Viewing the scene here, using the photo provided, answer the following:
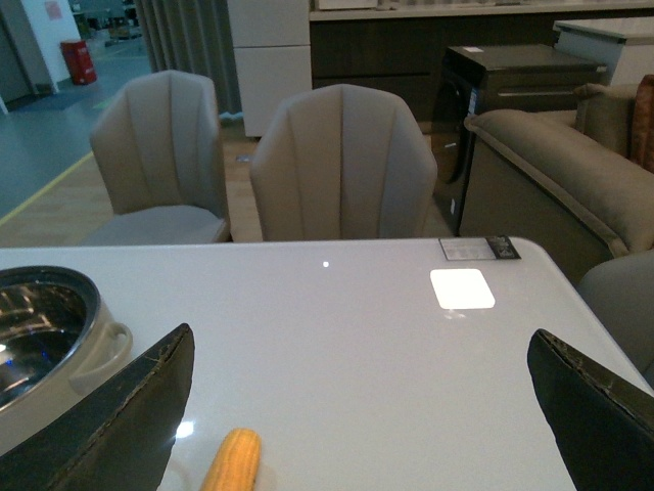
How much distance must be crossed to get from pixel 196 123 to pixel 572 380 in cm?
138.8

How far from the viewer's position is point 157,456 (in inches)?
3.29

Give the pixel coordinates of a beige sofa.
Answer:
(557, 168)

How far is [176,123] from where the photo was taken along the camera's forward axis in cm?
134.1

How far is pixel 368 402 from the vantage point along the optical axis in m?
0.500

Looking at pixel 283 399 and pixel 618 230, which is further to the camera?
pixel 618 230

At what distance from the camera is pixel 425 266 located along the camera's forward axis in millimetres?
743

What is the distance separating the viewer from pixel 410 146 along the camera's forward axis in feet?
3.266

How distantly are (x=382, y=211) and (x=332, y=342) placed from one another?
1.936 feet

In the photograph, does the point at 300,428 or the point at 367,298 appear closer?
the point at 300,428

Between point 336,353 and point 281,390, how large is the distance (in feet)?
0.312

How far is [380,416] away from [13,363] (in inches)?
17.10

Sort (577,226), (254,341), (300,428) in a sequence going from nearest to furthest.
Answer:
(300,428)
(254,341)
(577,226)

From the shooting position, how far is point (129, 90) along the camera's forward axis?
1320 mm

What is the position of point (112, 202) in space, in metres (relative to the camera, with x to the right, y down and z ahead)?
(-0.788, -0.178, 1.487)

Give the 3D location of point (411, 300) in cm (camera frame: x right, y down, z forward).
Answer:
(13.7, 8.1, 66.5)

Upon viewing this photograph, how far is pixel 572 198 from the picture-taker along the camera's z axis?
1.124m

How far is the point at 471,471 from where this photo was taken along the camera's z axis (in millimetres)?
428
